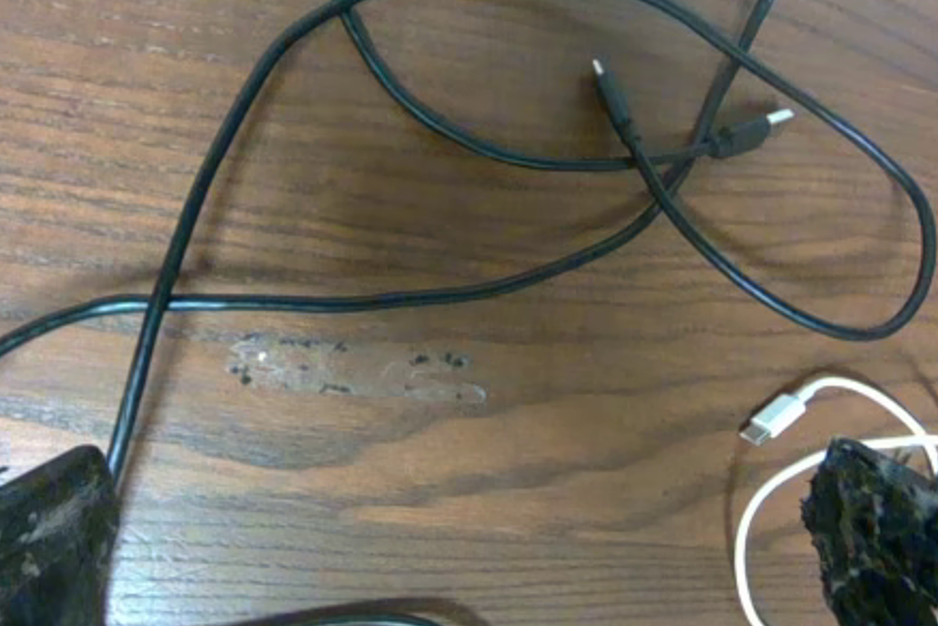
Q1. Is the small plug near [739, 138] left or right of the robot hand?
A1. right

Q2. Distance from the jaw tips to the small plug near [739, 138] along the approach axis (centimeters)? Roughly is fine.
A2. about 18cm

